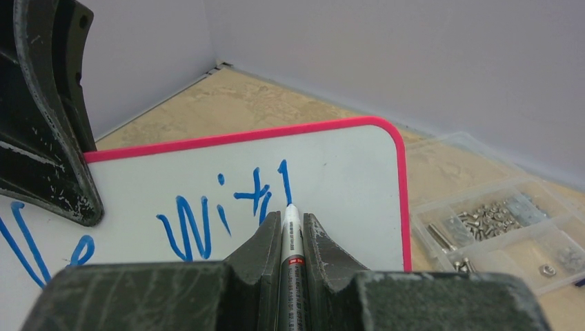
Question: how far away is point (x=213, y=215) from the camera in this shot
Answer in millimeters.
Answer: 180 mm

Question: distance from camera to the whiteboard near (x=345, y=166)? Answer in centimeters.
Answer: 18.5 cm

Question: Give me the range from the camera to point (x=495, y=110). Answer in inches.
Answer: 18.7 in

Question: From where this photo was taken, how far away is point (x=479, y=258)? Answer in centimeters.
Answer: 35.7 cm

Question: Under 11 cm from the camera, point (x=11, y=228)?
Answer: no

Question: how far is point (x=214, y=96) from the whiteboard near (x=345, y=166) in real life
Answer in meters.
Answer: 0.542 m

